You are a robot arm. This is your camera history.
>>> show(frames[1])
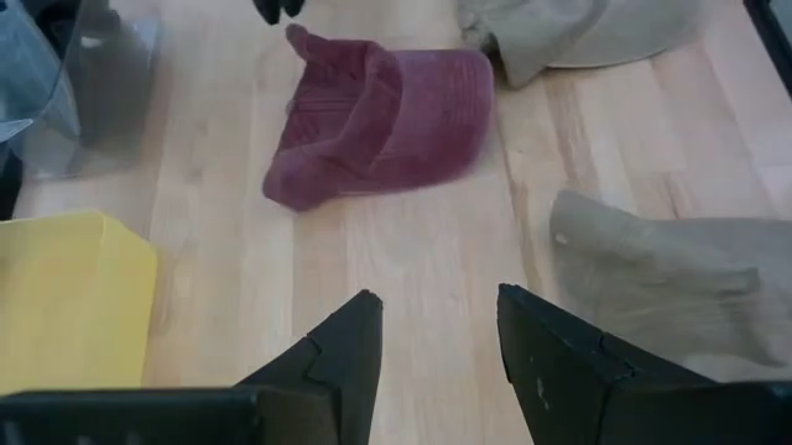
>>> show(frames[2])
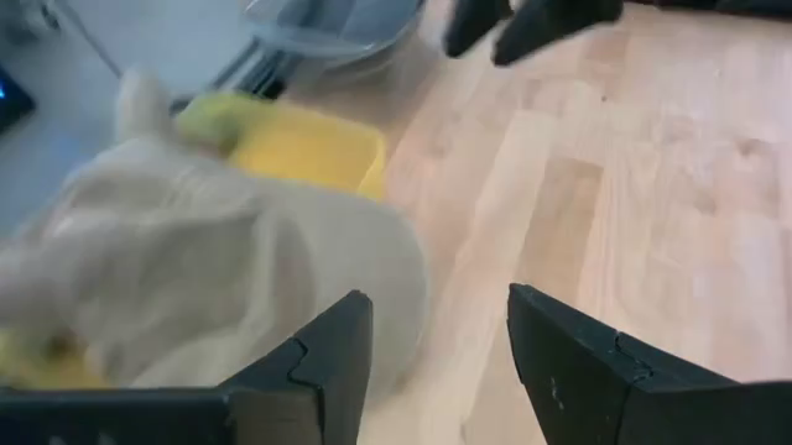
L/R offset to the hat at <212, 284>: left: 100 millimeters
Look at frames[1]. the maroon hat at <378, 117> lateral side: left
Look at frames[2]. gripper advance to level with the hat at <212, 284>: 74 millimeters
